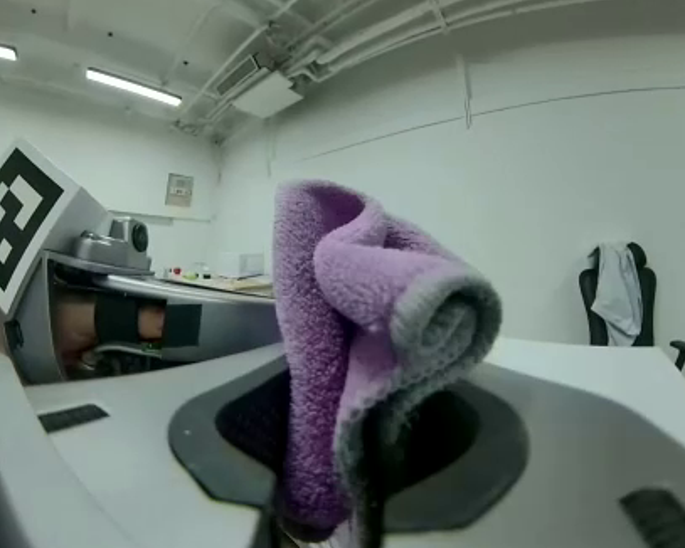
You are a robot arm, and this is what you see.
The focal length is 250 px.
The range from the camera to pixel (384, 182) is 2.1m.
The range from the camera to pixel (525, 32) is 1.1m.
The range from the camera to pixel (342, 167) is 2.4m.
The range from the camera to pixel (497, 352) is 0.3m.
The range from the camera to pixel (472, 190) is 1.7m.
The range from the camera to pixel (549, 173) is 1.3m.
